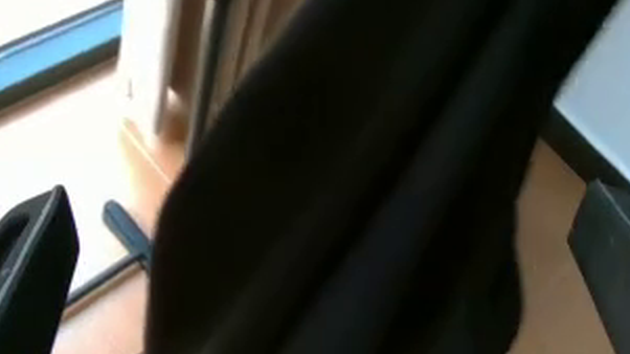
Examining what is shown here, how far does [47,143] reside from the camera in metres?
1.310

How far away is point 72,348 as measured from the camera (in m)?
1.125

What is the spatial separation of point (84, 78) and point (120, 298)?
0.487 m

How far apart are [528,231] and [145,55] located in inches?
35.30

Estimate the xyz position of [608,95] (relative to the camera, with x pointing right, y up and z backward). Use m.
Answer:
(0.619, 0.170, -1.503)

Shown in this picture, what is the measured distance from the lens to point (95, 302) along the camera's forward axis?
1175 millimetres

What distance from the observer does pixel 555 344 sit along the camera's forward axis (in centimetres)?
138.7

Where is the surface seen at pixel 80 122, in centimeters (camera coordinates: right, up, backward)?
(-46.5, 10.8, -135.2)

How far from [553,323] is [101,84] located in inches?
41.39

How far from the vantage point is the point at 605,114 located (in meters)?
1.525

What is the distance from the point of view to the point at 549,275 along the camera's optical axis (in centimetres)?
147.3

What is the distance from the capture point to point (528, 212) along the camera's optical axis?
5.116ft

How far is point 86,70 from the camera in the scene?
1.413 metres

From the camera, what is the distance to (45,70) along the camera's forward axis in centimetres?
132.2

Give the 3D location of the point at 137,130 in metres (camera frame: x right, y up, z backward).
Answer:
(-0.358, 0.092, -1.377)
